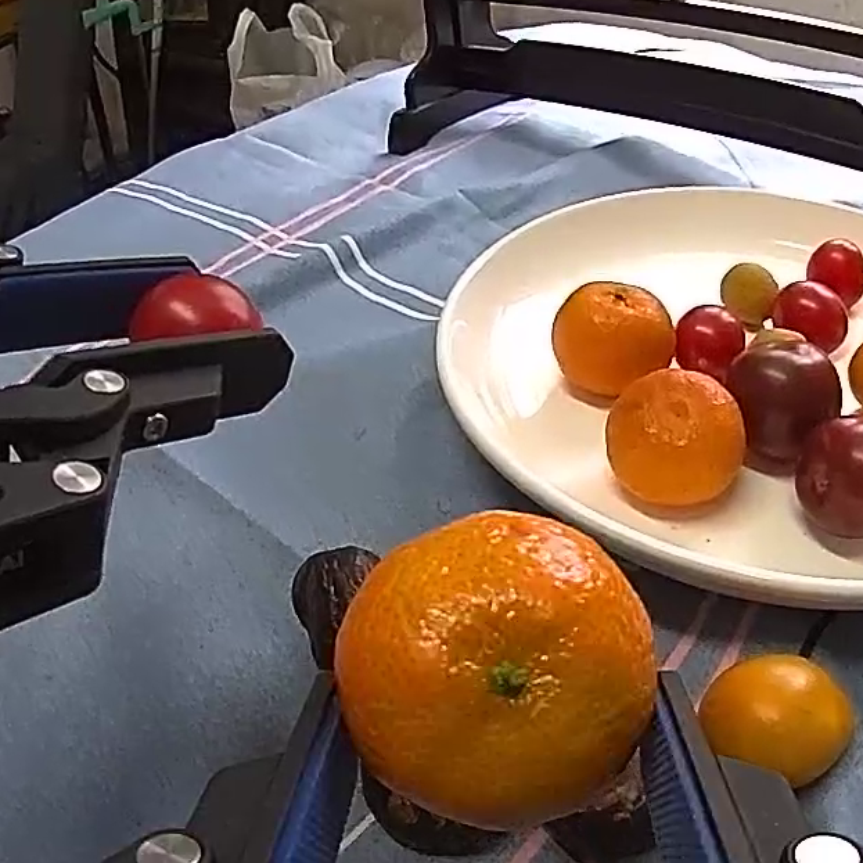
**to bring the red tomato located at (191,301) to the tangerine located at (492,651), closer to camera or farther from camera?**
closer

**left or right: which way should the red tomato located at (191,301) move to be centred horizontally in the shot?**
right

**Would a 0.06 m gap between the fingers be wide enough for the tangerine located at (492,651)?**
yes

